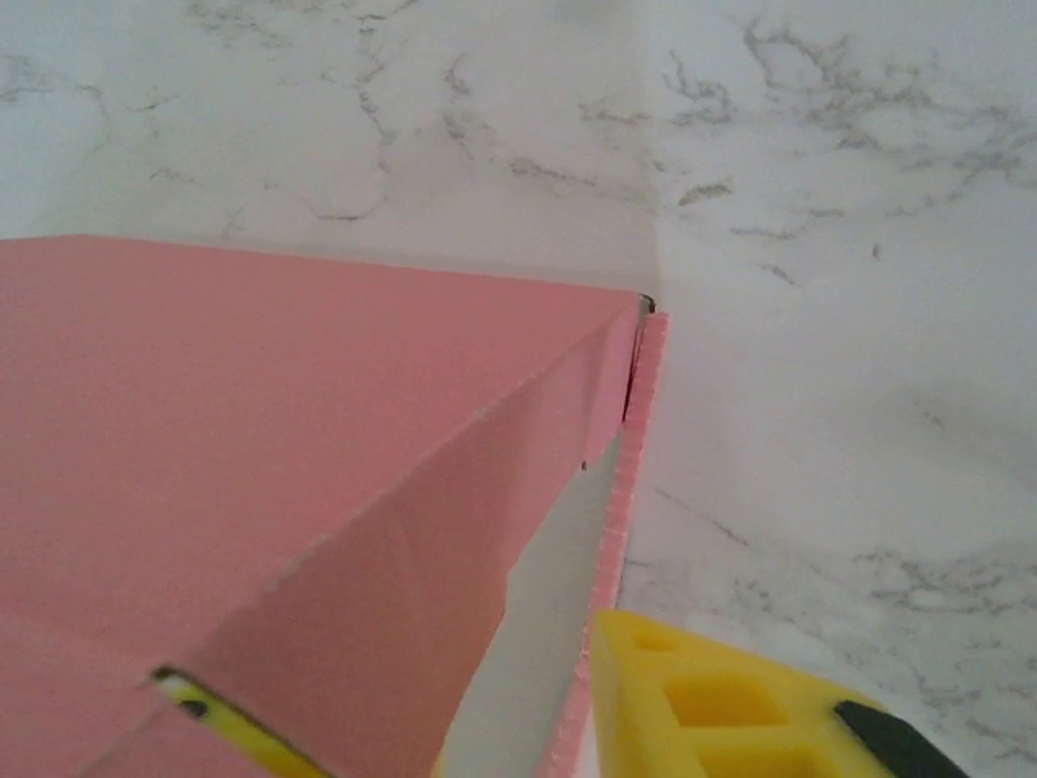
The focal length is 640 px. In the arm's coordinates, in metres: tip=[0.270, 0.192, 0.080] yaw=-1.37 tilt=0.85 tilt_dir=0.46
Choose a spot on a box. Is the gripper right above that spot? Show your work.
Box: at (276, 420)
Where the gripper would land: (602, 644)
Gap right in the image ≈ -0.025 m
Gap up in the image ≈ 0.027 m
Image right, in the arm's axes = (cos(yaw), sin(yaw)) = (cos(-1.37), sin(-1.37)) = (0.199, -0.980)
Image up, in the arm's axes = (-sin(yaw), cos(yaw)) = (0.980, 0.199)
Move = gap right * image right + gap up * image up = -0.025 * (0.199, -0.980) + 0.027 * (0.980, 0.199) = (0.021, 0.030) m
Target = tip + move = (0.270, 0.192) + (0.021, 0.030) = (0.291, 0.222) m
Length of the move = sqrt(0.021^2 + 0.030^2) = 0.037 m
Lined up (within 0.02 m)? 0.037 >= 0.02, so no
